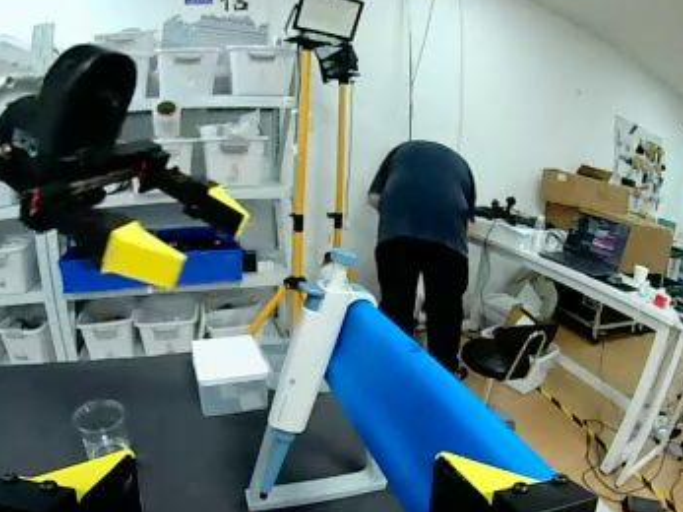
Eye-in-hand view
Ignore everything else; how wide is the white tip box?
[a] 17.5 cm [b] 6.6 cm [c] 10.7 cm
c
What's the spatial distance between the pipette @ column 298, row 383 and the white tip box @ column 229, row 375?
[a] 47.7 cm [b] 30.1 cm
b
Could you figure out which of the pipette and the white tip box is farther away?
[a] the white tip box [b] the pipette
a
